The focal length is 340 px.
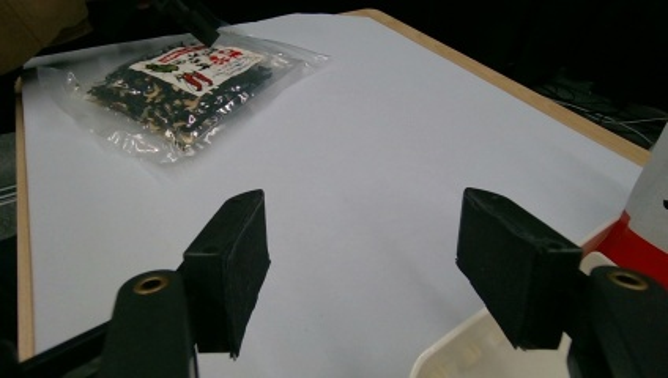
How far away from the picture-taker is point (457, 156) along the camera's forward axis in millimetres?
337

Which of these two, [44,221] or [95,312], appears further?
[44,221]

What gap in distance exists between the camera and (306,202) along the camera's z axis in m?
0.286

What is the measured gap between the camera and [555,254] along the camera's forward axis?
2.62 inches

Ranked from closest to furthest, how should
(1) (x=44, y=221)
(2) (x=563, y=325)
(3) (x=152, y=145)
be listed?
(2) (x=563, y=325) → (1) (x=44, y=221) → (3) (x=152, y=145)

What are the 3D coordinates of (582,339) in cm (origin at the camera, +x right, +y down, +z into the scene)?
(4.7, 2.8, 6.4)

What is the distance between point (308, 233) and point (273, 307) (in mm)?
63

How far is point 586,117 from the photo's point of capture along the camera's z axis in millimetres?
1614

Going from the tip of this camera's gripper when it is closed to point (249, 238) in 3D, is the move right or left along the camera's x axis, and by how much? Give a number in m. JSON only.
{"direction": "left", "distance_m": 0.028}

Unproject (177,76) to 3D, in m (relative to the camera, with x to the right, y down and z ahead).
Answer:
(-0.169, -0.122, 0.368)

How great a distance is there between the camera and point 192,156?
319 millimetres

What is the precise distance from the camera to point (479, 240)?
8.8 cm

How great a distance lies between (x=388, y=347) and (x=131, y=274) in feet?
0.583

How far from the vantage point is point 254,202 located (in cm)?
9.0

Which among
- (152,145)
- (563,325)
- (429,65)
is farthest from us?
(429,65)

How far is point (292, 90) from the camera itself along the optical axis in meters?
0.411

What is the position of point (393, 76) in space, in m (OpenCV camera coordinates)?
(0.078, -0.147, 0.446)

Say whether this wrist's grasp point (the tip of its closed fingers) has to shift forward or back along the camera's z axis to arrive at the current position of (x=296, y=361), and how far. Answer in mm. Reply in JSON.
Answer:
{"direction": "forward", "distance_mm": 87}

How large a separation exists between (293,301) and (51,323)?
0.148 m

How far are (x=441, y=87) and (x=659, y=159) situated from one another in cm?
27.5

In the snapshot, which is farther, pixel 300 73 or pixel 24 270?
pixel 300 73

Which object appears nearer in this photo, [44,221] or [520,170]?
[44,221]

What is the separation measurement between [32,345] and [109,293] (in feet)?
0.145

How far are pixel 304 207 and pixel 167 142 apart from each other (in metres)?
0.147

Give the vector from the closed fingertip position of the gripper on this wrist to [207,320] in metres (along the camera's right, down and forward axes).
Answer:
(-0.034, 0.020, -0.043)

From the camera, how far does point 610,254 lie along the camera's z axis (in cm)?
21.4

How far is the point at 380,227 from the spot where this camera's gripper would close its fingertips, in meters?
0.163
